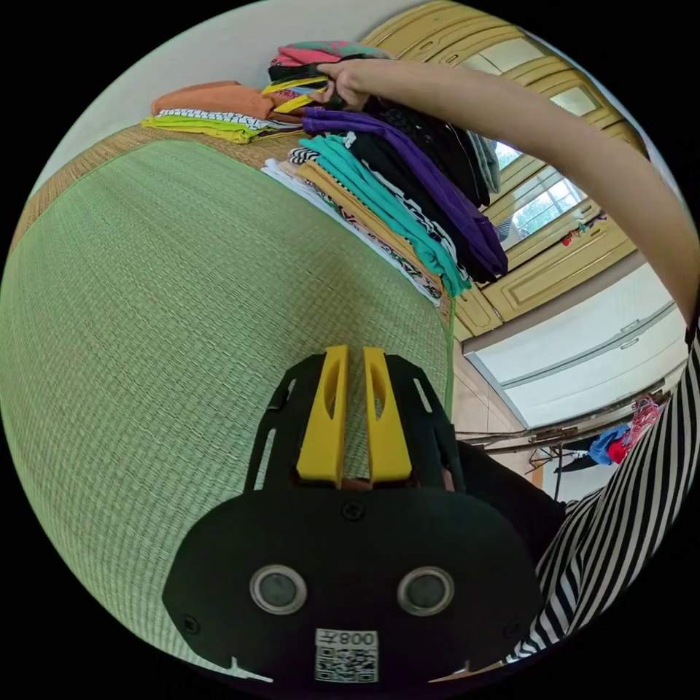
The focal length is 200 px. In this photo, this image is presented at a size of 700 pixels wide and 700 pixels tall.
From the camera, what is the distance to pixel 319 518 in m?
0.04

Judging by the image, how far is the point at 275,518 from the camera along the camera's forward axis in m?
0.04
